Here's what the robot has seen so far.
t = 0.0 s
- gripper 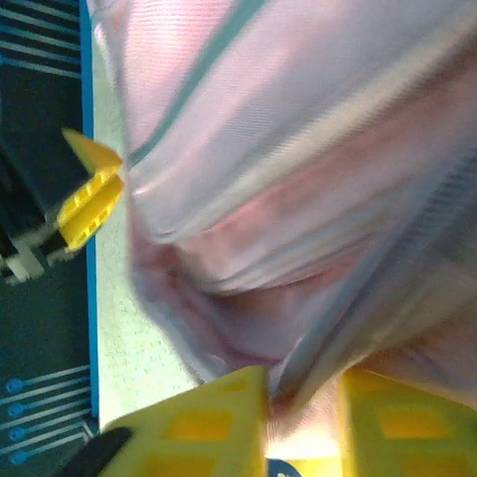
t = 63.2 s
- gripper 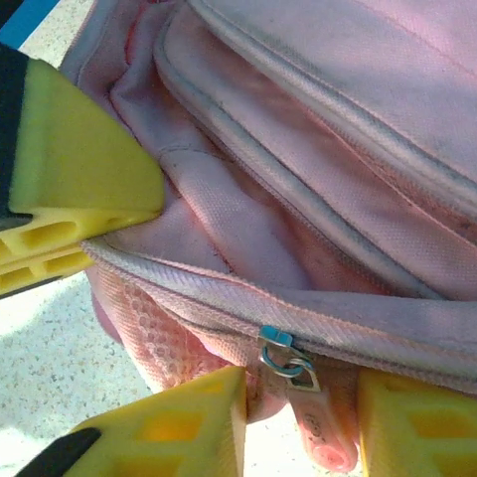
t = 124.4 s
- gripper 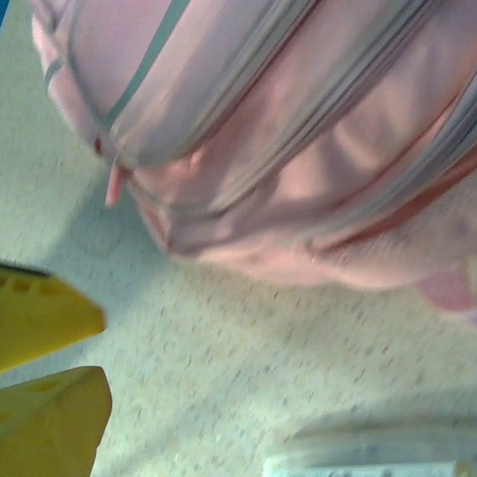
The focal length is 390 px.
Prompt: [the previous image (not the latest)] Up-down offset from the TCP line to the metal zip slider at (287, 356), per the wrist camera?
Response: Moving 0.016m up aligns it.

